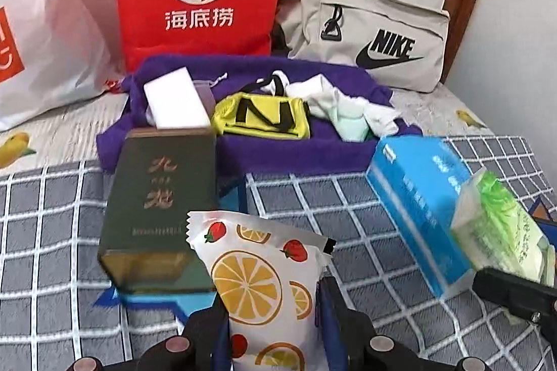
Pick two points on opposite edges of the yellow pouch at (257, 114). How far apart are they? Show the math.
Real size ≈ 10.0 cm
Edge pixels: (214, 111), (308, 119)
Apparent size = sqrt((308 - 214)^2 + (119 - 111)^2) = 94 px
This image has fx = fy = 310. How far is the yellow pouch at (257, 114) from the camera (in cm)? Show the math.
Distance from the camera = focal length * real size / apparent size = 310 * 10.0 / 94 = 33.0 cm
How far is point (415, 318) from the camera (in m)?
0.225
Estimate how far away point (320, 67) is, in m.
0.439
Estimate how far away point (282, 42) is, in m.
0.482
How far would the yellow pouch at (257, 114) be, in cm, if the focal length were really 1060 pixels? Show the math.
Distance from the camera = focal length * real size / apparent size = 1060 * 10.0 / 94 = 112.8 cm
